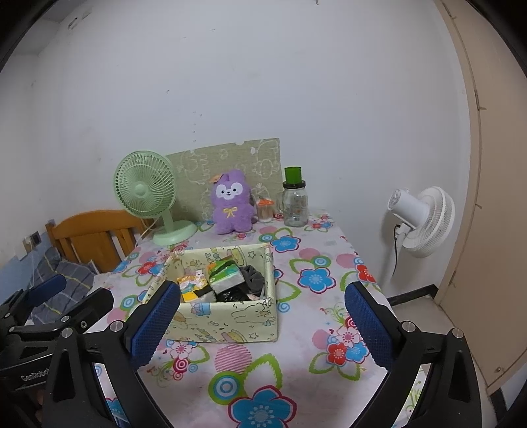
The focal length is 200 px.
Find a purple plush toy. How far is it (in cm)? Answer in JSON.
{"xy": [231, 192], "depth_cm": 65.1}
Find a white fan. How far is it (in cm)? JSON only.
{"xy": [427, 216], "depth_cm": 55.2}
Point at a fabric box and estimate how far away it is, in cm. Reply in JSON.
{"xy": [216, 321], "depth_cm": 25.2}
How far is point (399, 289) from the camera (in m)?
0.996
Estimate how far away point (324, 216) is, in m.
0.695
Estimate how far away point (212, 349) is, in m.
0.273
